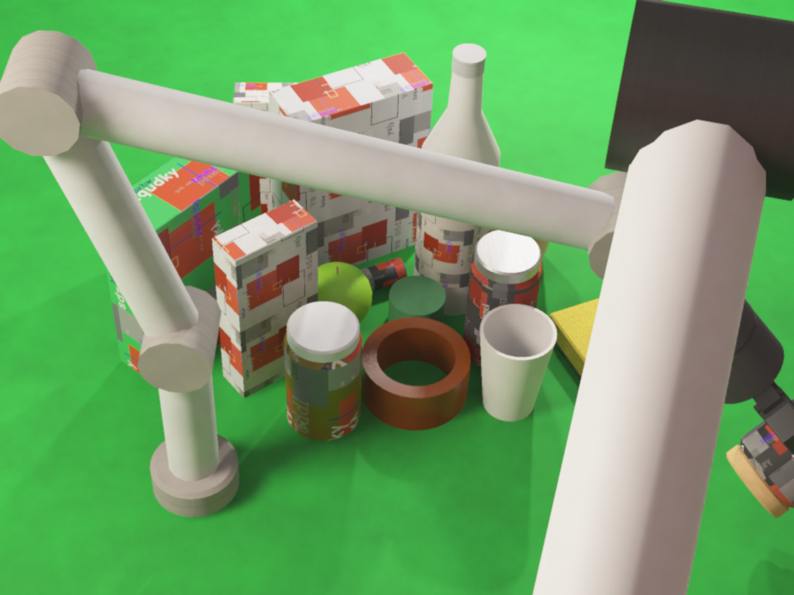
Operator: In this image, is the battery at <385, 273> over 300 cm away from the camera?
A: Yes
B: No
Robot: B
Operator: Who's farther from the camera here, the cup at <510, 374> or the spot at pixel <165, 312>?
A: the cup at <510, 374>
B: the spot at pixel <165, 312>
Robot: A
Operator: How much farther off is the jar at <765, 468> than the spot at pixel <120, 238>?
A: 26.9 cm
B: 15.5 cm
Robot: B
Operator: Need the camera-distance difference: the spot at pixel <131, 487> minus the spot at pixel <31, 95>.
A: 59.8 cm
B: 34.7 cm
Robot: B
Operator: depth from camera for the spot at pixel <174, 151>
A: 96.7 cm
B: 53.6 cm
Robot: A
Operator: i need the depth for the spot at pixel <466, 18>
A: 181.4 cm
B: 349.6 cm
Robot: A
